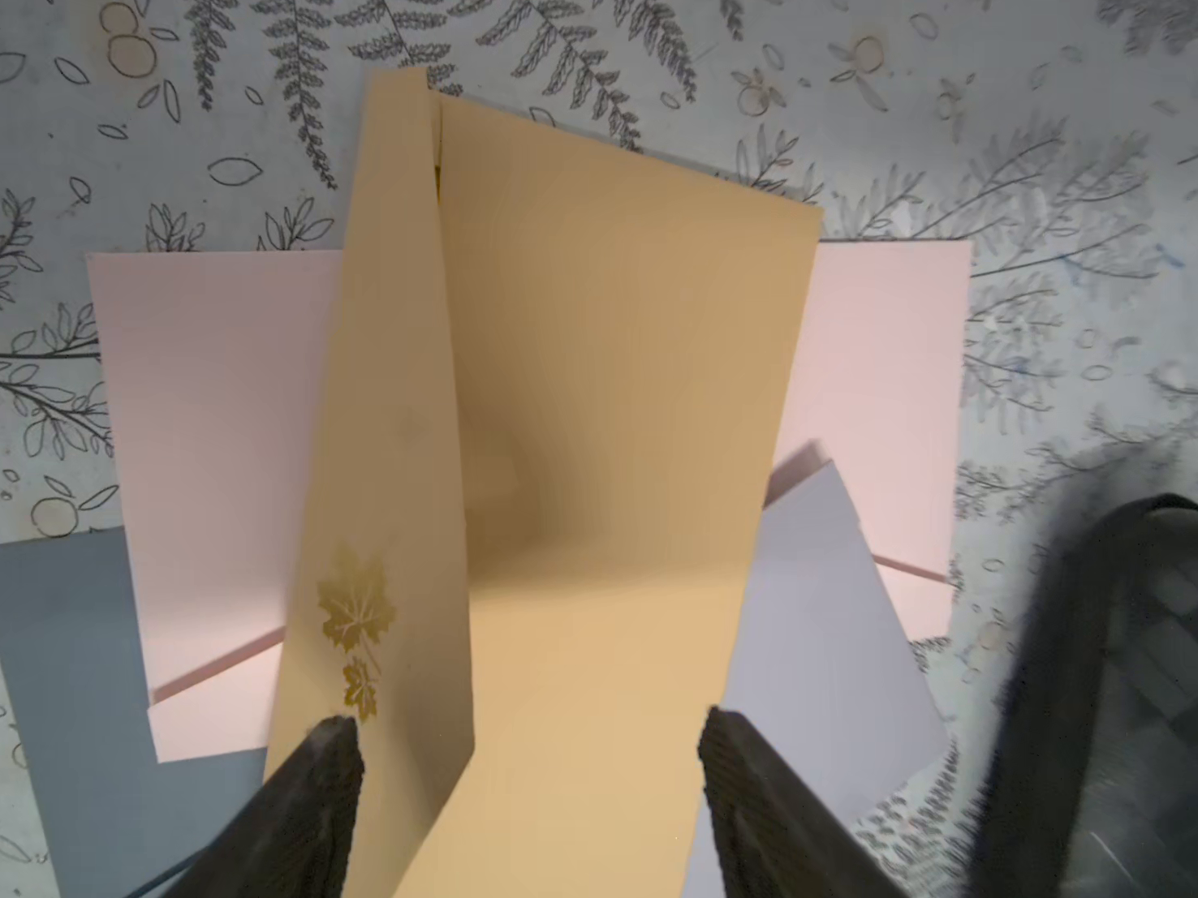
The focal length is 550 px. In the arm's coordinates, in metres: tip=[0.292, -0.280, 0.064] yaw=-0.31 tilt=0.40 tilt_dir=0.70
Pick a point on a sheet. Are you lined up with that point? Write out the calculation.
Sheet: pixel (828, 682)
Where the gripper would land: (485, 625)
Offset right in the image ~ 0.102 m
Offset up in the image ~ -0.030 m
Image right, in the arm's axes = (cos(yaw), sin(yaw)) = (cos(-0.31), sin(-0.31)) = (0.952, -0.305)
Image up, in the arm's axes = (-sin(yaw), cos(yaw)) = (0.305, 0.952)
Move = offset right * image right + offset up * image up = 0.102 * (0.952, -0.305) + (-0.030) * (0.305, 0.952) = (0.088, -0.060) m
New position = tip + move = (0.292, -0.280) + (0.088, -0.060) = (0.380, -0.340) m
Distance to move = sqrt(0.088**2 + (-0.060)**2) = 0.107 m
Lined up (within 0.02 m)? 0.107 >= 0.02, so no
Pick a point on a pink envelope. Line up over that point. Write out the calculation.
Pink envelope: pixel (211, 320)
Where the gripper would land: (485, 625)
Offset right in the image ~ -0.059 m
Offset up in the image ~ 0.068 m
Image right, in the arm's axes = (cos(yaw), sin(yaw)) = (cos(-0.31), sin(-0.31)) = (0.952, -0.305)
Image up, in the arm's axes = (-sin(yaw), cos(yaw)) = (0.305, 0.952)
Move = offset right * image right + offset up * image up = -0.059 * (0.952, -0.305) + 0.068 * (0.305, 0.952) = (-0.035, 0.083) m
New position = tip + move = (0.292, -0.280) + (-0.035, 0.083) = (0.257, -0.197) m
Distance to move = sqrt((-0.035)**2 + 0.083**2) = 0.090 m
Lined up before the move (within 0.02 m)? 0.090 >= 0.02, so no
